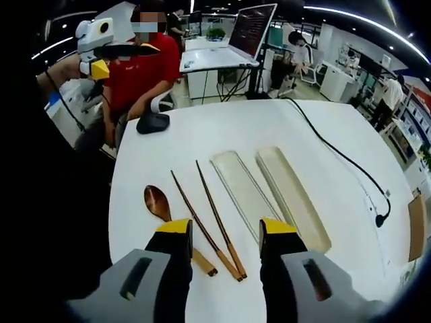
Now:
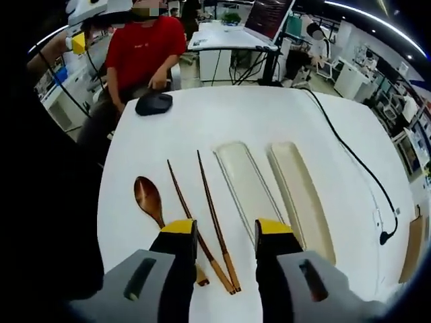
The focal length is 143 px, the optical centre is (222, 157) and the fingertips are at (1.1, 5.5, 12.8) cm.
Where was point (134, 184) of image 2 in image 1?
[144, 192]
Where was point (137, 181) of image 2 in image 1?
[146, 189]
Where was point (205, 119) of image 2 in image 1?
[200, 134]
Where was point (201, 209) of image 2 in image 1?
[203, 209]
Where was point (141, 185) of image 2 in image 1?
[150, 192]
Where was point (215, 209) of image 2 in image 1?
[216, 208]
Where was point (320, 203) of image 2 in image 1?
[307, 196]
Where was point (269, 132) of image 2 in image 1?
[256, 140]
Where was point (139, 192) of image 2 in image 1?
[149, 199]
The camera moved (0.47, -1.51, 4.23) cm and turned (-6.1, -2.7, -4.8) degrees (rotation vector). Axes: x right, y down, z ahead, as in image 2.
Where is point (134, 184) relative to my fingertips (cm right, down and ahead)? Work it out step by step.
Same point in image 1: (144, 192)
Lens distortion: too large to triangulate
Estimated depth ≈ 19.1 cm
Right of the camera ≈ -13.9 cm
Down from the camera ≈ 4.3 cm
Offset = (right, down, depth) - fingertips = (-13.9, 4.3, 19.1) - (1.1, 5.5, 12.8) = (-15.0, -1.2, 6.3) cm
Is that point where the fingertips would close? no
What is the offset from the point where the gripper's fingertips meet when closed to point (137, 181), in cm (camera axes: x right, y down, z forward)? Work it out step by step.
Same point in image 1: (146, 189)
Lens distortion: too large to triangulate
Estimated depth ≈ 19.0 cm
Right of the camera ≈ -13.2 cm
Down from the camera ≈ 3.7 cm
Offset = (right, down, depth) - fingertips = (-13.2, 3.7, 19.0) - (1.1, 5.5, 12.8) = (-14.3, -1.8, 6.2) cm
Is that point where the fingertips would close? no
